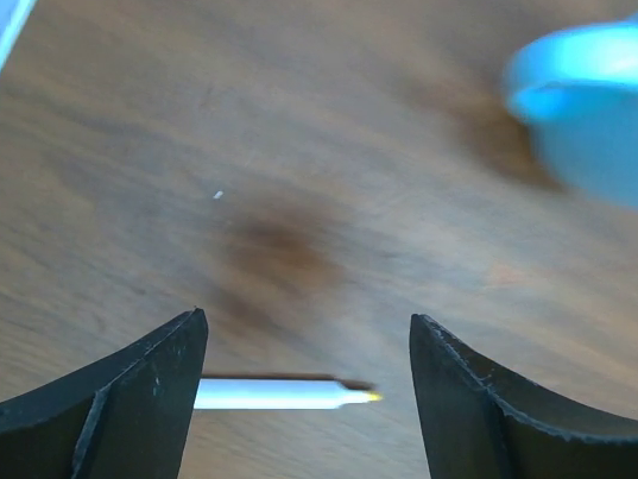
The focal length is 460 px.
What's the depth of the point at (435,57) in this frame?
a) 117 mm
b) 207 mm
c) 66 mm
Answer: b
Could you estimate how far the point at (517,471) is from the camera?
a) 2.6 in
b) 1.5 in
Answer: a
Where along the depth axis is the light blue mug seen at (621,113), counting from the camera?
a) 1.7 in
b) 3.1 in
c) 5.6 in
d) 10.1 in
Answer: c
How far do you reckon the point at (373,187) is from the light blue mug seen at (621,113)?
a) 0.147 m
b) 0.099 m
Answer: b
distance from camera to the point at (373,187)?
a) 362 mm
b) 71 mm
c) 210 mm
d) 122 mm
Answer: c
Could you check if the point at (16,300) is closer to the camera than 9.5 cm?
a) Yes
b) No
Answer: b
